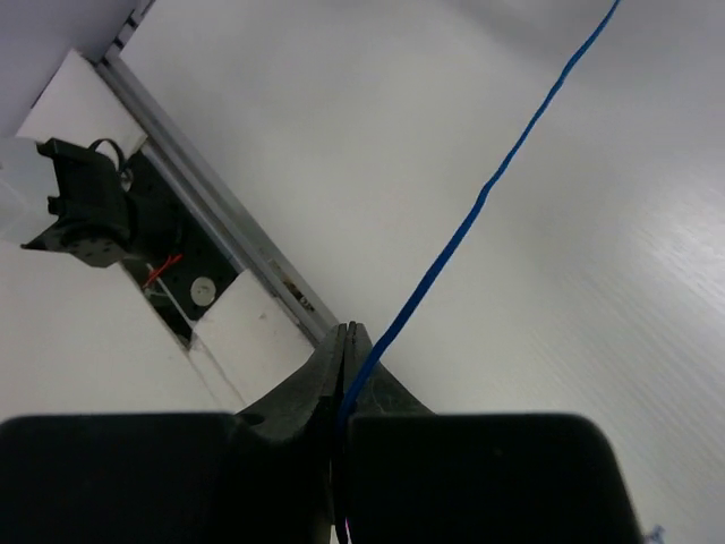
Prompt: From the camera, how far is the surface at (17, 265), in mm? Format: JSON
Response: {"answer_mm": 569}

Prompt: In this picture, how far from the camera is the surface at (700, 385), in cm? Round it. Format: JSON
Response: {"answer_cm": 29}

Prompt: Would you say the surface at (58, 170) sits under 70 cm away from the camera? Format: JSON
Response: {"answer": true}

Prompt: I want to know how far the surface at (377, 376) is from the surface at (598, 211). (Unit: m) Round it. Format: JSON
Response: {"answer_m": 0.28}

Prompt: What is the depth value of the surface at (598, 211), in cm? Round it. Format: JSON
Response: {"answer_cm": 32}

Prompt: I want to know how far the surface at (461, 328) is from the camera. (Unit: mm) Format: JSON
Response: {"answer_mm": 349}

